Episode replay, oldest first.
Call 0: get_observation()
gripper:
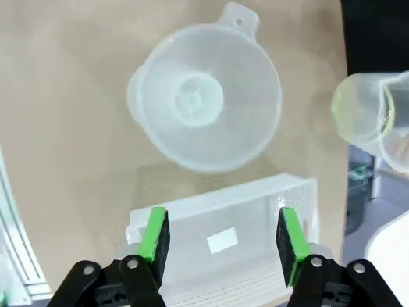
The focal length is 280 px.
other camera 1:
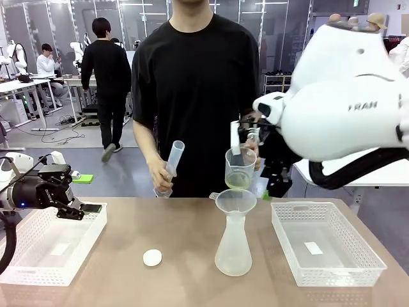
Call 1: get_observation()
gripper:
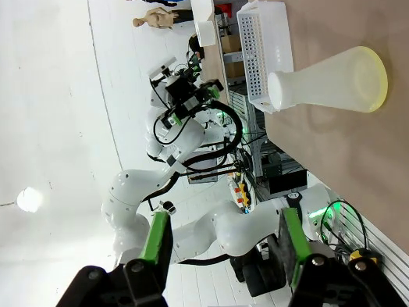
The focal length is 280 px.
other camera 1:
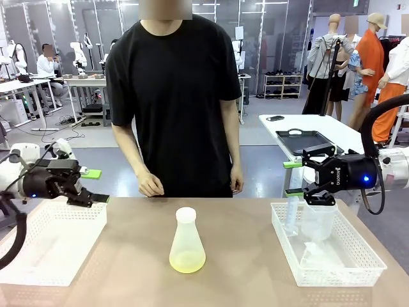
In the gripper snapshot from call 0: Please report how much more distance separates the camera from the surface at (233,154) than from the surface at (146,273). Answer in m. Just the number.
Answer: 0.103
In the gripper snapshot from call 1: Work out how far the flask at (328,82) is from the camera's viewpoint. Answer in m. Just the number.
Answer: 0.323
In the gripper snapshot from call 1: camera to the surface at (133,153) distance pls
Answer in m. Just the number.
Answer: 4.361
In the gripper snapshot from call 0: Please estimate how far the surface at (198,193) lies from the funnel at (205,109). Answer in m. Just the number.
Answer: 0.217
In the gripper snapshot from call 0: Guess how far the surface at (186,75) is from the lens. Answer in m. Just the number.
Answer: 0.228
